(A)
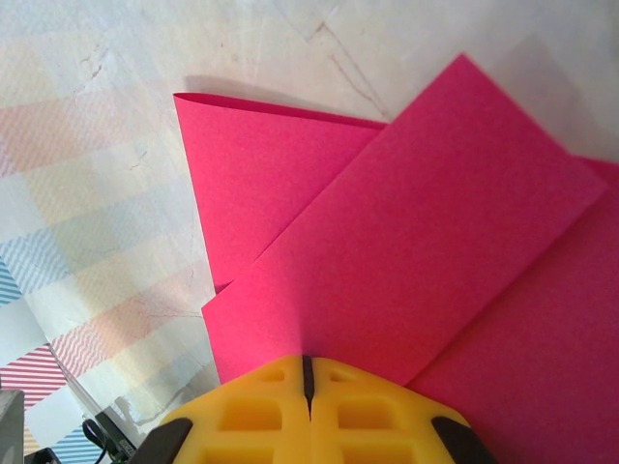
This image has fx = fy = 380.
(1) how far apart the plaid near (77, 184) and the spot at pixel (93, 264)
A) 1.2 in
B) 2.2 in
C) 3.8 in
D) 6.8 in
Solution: B
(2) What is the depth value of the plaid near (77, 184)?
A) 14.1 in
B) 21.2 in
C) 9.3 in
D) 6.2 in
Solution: D
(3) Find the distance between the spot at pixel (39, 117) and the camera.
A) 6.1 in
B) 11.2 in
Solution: A
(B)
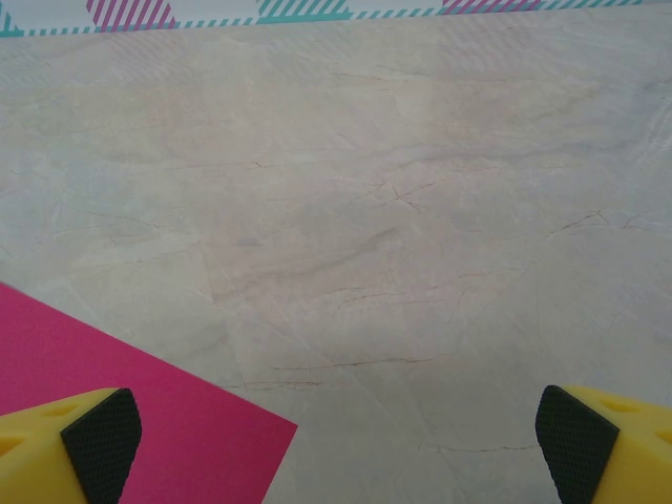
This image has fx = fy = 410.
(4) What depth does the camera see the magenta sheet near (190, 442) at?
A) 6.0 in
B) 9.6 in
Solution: A
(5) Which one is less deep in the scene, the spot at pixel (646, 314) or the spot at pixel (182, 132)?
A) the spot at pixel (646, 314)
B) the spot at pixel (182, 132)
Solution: A
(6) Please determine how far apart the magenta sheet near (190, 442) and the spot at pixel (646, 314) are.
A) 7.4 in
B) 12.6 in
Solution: A
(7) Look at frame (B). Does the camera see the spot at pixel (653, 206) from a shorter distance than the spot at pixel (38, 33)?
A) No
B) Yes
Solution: B
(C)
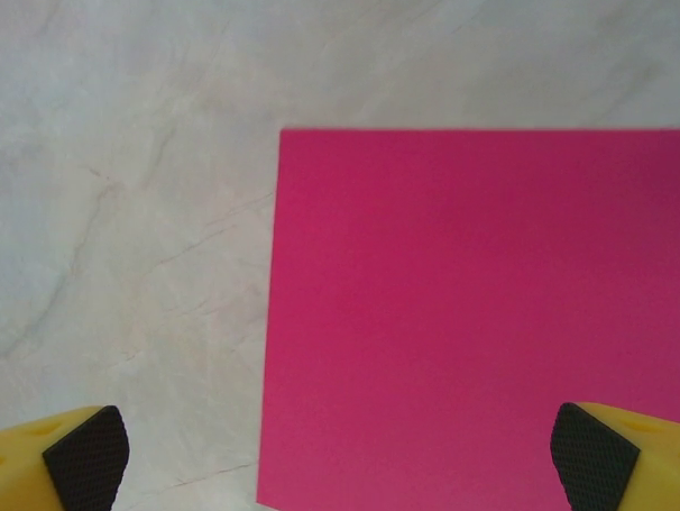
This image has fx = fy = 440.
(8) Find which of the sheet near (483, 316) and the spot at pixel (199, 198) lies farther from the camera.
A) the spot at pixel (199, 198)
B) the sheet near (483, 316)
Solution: A
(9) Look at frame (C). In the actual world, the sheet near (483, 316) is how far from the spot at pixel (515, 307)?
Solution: 0.5 in
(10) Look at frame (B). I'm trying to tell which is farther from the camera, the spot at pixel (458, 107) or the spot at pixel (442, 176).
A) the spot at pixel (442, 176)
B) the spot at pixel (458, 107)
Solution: B
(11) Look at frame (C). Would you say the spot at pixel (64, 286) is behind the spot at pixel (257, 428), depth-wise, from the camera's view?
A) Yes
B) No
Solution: A
